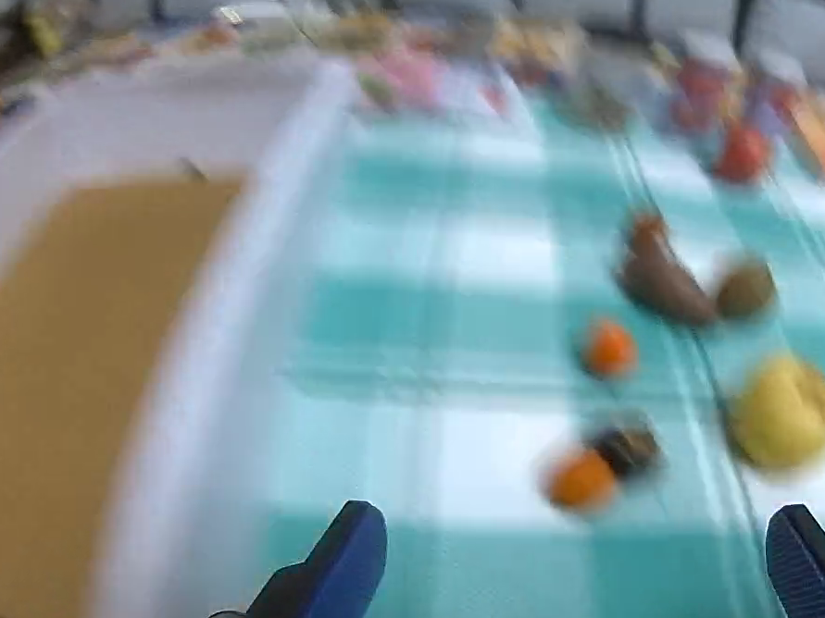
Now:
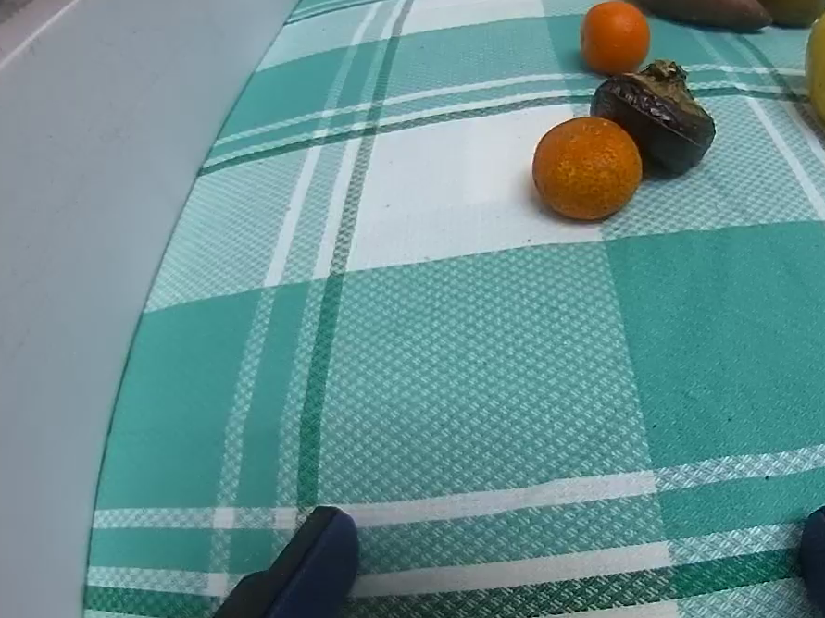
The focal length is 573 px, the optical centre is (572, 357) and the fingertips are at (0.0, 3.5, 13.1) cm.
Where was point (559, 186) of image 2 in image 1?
[562, 495]
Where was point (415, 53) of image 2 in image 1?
[453, 304]
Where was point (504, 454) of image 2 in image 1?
out of view
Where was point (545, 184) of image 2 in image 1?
[550, 488]
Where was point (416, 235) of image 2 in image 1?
[462, 499]
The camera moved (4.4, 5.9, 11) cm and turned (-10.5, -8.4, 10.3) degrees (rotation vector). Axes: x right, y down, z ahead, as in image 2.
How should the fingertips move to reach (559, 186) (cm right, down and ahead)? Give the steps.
Same point in image 1: (562, 495)
Lens distortion: small
Corrected for the turn = (562, 495) rotated by (10.5, 8.4, -10.3) degrees = (661, 381)
Disparity in y = 381 − 186 = 195 px
Pixels from centre = 381 − 357 = 24 px
Depth = (focal length × move down − pixels from centre × move ahead) / disparity = (573 × 5.9 − 24 × 11) / 195 = (3380.7 − 264) / 195 = 3116.7 / 195 = 16.0 cm
Right of the camera = (x − centre x) × depth / focal length = (559 − 572) × 16.0 / 573 = -0.4 cm
Down from the camera = (y − centre y) × depth / focal length = (186 − 357) × 16.0 / 573 = -4.8 cm
Offset = (right, down, depth) − fingertips = (-0.4, -4.8, 16.0) − (0.0, 3.5, 13.1) = (-0.4, -8.3, 2.9) cm
Between the fingers? no
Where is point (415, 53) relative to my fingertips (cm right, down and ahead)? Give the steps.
Same point in image 1: (453, 304)
Lens distortion: too large to triangulate
Estimated depth ≈ 24.2 cm
Right of the camera ≈ -7.6 cm
Down from the camera ≈ -14.7 cm
Offset = (right, down, depth) − fingertips = (-7.6, -14.7, 24.2) − (0.0, 3.5, 13.1) = (-7.6, -18.2, 11.1) cm
Between the fingers? no
